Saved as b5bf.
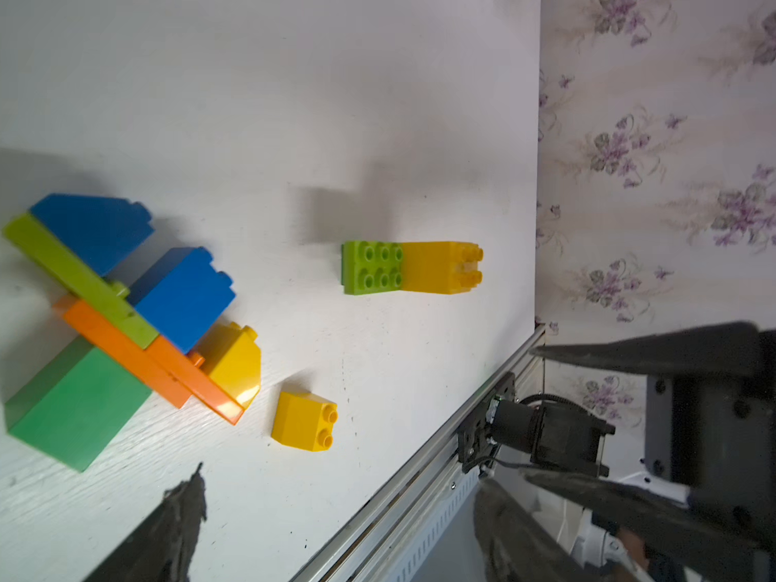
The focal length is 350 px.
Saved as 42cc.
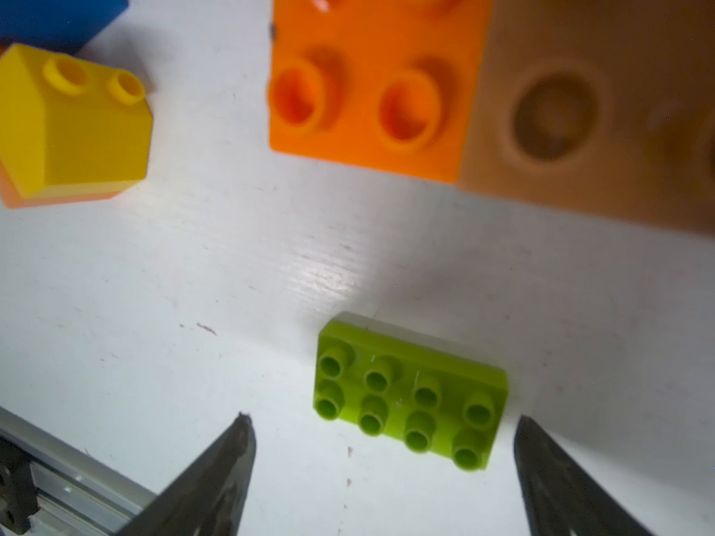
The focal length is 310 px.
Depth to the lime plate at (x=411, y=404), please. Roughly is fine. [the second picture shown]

10 centimeters

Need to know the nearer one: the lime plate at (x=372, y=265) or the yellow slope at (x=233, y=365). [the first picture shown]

the yellow slope

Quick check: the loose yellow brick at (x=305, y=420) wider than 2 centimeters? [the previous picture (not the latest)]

yes

